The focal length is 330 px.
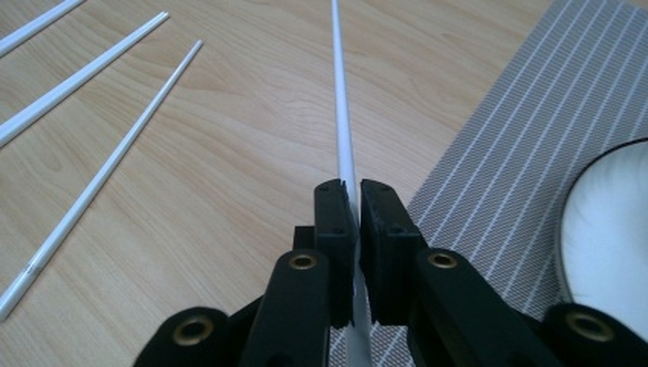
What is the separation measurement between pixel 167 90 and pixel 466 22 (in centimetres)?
26.8

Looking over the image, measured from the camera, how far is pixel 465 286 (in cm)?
6.1

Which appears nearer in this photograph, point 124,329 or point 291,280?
point 291,280

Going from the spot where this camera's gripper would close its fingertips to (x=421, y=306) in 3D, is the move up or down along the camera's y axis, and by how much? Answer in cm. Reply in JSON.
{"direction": "down", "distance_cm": 1.9}

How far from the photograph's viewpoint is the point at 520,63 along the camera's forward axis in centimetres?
27.4

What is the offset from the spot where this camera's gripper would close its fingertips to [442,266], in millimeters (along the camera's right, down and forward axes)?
(15, 10, -45)

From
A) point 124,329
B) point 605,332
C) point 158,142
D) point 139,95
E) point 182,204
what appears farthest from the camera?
point 139,95

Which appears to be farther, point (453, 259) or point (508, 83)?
point (508, 83)

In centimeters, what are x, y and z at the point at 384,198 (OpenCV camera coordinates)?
(1.6, 0.4, 9.0)

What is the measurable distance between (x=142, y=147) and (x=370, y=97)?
7.06 inches

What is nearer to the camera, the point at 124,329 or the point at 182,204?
the point at 124,329

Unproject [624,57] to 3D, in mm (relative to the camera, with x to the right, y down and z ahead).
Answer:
(249, -104, 274)

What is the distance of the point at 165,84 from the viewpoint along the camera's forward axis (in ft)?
0.901

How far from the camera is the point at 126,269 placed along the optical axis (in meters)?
0.210

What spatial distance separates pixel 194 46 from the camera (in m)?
0.294

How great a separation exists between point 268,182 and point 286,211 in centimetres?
2.6

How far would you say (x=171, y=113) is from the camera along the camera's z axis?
263 millimetres

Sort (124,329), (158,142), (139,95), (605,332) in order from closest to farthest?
1. (605,332)
2. (124,329)
3. (158,142)
4. (139,95)

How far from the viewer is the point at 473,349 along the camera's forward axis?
1.89 inches

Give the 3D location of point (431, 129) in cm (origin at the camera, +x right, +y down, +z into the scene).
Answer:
(8.1, -4.1, 24.9)

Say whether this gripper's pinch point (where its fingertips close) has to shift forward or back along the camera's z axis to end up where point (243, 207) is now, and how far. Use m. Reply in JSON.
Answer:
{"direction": "forward", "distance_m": 0.114}

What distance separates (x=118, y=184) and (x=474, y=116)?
26.8cm

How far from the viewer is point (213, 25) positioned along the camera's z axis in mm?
306

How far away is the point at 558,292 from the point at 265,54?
10.87 inches

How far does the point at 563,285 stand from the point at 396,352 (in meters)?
0.094

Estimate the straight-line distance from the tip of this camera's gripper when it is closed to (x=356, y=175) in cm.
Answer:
12.4

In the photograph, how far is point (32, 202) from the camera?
0.764ft
